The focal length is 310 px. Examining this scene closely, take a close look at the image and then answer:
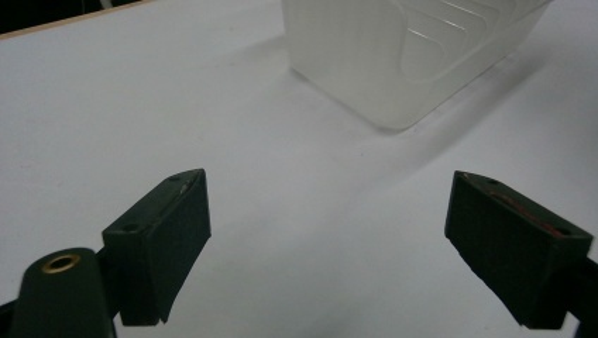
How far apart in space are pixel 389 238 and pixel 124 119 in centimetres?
21.2

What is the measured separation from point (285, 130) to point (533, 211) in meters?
0.176

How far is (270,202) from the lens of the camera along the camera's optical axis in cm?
18.9

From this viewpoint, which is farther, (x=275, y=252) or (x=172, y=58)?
(x=172, y=58)

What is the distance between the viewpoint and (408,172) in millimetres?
206

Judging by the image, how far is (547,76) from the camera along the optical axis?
0.280m

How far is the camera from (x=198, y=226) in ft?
0.295

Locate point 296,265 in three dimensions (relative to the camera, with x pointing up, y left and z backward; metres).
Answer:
(-0.052, 0.001, -0.164)

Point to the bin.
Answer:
(411,48)

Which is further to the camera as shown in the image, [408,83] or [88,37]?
[88,37]

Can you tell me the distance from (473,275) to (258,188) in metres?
0.131

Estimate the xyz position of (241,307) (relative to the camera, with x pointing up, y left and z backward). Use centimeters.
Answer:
(-6.8, 2.8, -15.0)

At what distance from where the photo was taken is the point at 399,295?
0.508 ft

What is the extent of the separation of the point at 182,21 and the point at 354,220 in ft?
0.976

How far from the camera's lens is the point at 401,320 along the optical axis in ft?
0.483

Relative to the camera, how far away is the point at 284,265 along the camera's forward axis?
0.538 ft

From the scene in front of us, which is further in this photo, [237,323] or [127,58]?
[127,58]

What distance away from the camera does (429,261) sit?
0.166 metres
